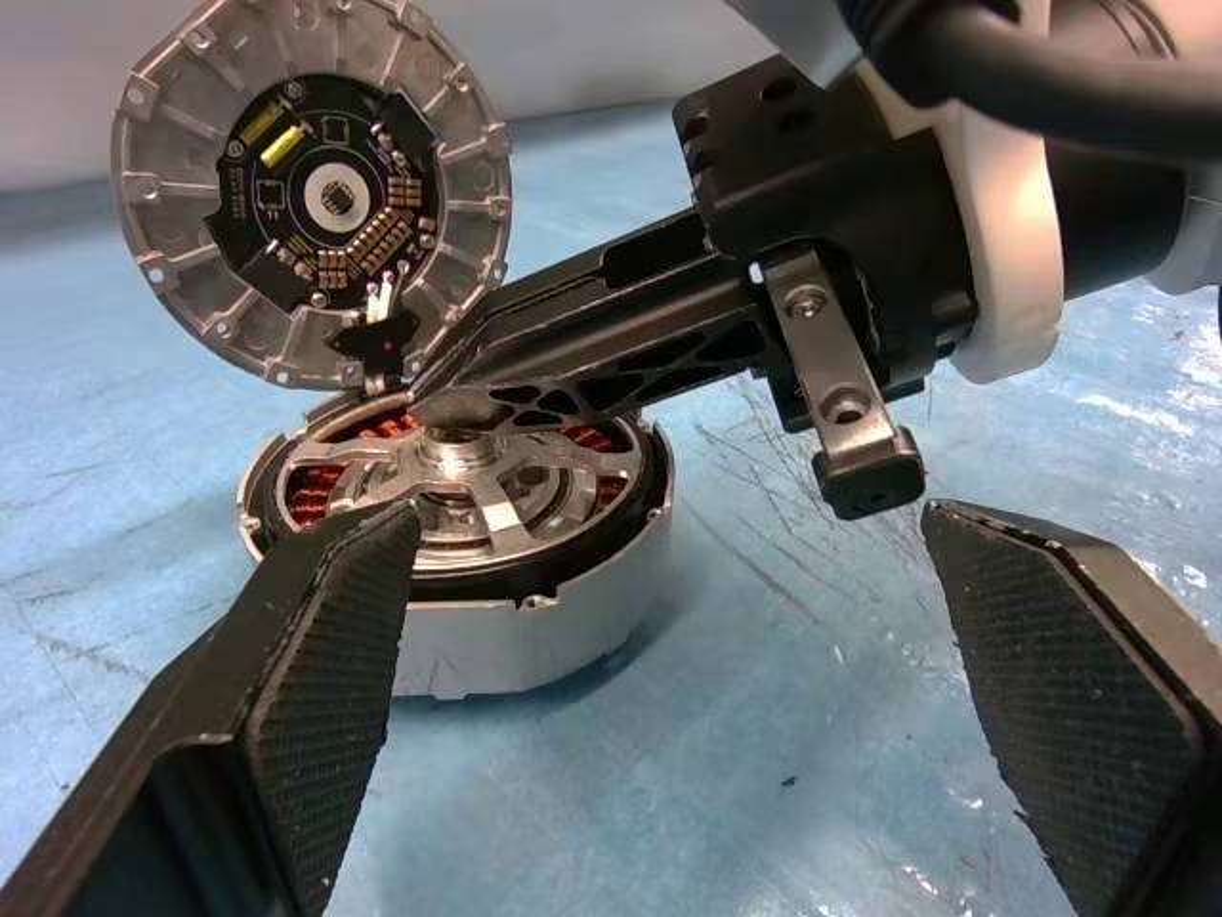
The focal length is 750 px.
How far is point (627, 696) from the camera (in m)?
0.160
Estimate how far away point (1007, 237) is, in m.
0.113
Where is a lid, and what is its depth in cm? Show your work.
Pixel: (312, 148)
Edge pixels: (117, 195), (510, 195)
Apparent size = 510 − 117 = 393 px
Real size ≈ 9.0 cm
Distance = focal length × real size / apparent size = 750 × 9.0 / 393 = 17.2 cm
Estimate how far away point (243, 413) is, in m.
0.254
